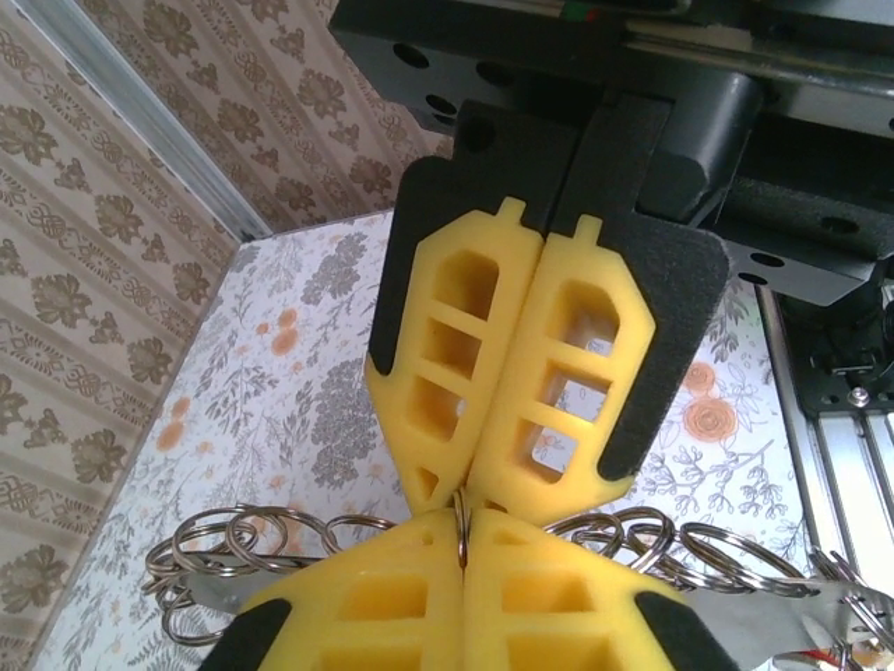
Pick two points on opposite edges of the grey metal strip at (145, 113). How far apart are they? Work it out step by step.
Physical span ≈ 5.6 cm
Endpoints: (132, 127), (160, 100)
Span in pixels = sqrt((160 - 132)^2 + (127 - 100)^2) = 39 px
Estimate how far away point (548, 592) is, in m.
0.07
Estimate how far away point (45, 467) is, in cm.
61.3
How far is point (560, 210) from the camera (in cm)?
8.2
